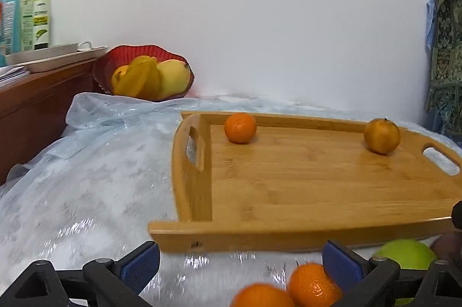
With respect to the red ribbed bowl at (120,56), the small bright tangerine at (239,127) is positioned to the right in the frame.
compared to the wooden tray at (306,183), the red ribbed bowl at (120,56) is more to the left in this shot.
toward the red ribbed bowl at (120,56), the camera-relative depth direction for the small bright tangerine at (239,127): farther
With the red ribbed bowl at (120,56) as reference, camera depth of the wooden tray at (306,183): closer.
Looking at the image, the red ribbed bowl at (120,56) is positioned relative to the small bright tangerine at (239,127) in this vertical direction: up.
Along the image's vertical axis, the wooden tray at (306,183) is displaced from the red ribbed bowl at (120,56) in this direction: down.
